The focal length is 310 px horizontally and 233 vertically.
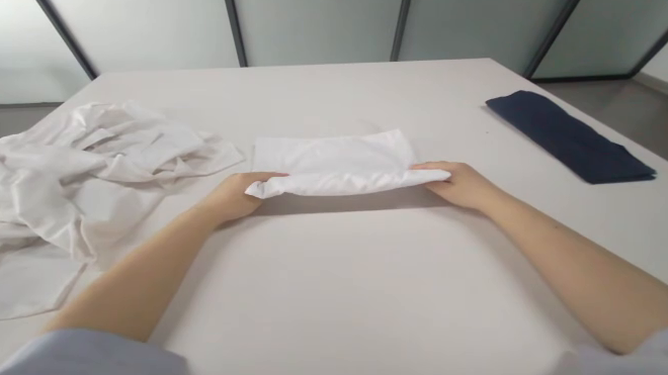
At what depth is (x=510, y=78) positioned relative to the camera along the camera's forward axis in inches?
33.51

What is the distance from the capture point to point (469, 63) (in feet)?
3.04

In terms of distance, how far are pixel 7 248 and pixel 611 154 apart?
95.2 cm

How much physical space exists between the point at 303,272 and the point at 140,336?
0.18 meters

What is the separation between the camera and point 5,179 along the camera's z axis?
38.8cm

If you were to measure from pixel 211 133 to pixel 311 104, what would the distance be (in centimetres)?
26.9

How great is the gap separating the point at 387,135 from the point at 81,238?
499mm

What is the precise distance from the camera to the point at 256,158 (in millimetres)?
547

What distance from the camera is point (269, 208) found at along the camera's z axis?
463 mm

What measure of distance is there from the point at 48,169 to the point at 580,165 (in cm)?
82.7

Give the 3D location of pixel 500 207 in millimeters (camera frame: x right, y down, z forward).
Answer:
(205, 31, 415)

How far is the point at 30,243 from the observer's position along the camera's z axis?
407 millimetres

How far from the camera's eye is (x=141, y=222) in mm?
436

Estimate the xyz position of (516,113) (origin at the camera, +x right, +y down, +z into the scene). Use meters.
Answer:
(0.383, -0.210, 0.678)

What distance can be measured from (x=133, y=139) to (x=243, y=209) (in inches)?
11.41

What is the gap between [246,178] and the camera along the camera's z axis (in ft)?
1.41

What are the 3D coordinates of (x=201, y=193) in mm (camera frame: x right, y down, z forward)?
(-214, 13, 496)

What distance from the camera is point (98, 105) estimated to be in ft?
1.75
